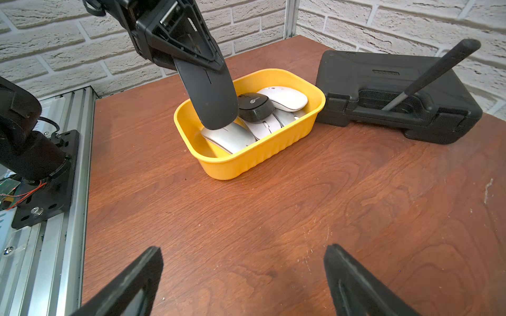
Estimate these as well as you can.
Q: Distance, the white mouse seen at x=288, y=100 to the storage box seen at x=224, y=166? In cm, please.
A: Best guess: 17.4 cm.
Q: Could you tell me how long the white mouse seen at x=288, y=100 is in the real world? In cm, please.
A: around 10.0 cm
